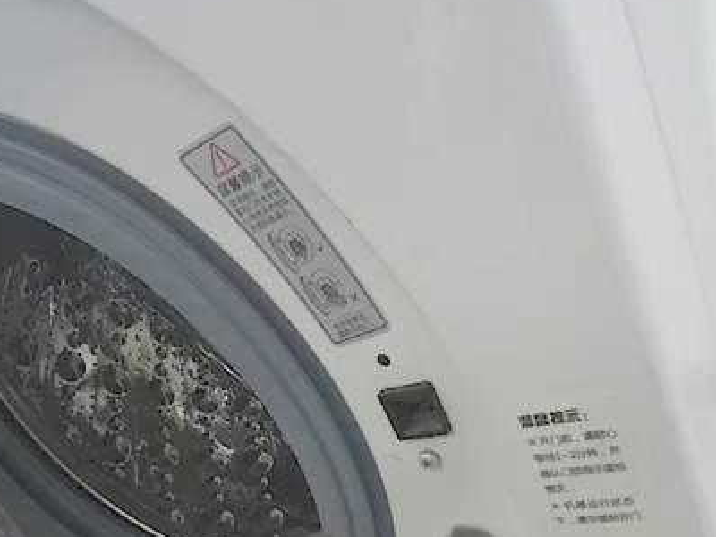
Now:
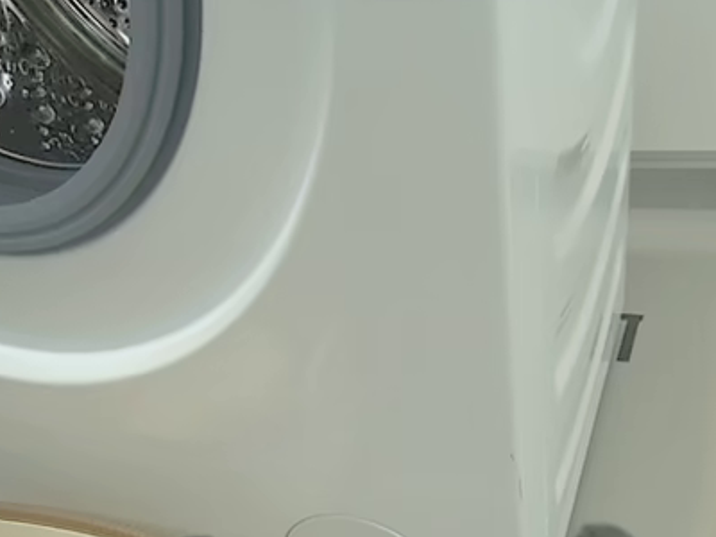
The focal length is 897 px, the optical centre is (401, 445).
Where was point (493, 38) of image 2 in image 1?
out of view
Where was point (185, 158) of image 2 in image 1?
out of view
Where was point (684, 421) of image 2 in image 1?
out of view
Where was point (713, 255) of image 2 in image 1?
out of view
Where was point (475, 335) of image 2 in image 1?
out of view
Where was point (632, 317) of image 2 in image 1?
out of view
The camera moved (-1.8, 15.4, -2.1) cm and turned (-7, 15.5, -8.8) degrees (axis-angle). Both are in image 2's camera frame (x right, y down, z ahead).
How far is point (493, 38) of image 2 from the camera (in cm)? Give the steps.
Match in image 1: out of view, so can't triangulate
Estimated depth ≈ 31.9 cm
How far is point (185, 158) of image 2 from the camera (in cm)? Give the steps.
Match in image 1: out of view, so can't triangulate
Estimated depth ≈ 41.6 cm
